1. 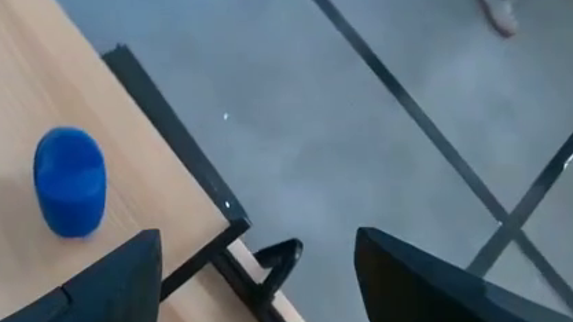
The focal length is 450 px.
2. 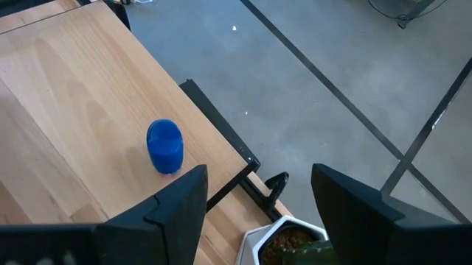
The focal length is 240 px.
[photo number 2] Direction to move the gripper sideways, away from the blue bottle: right.
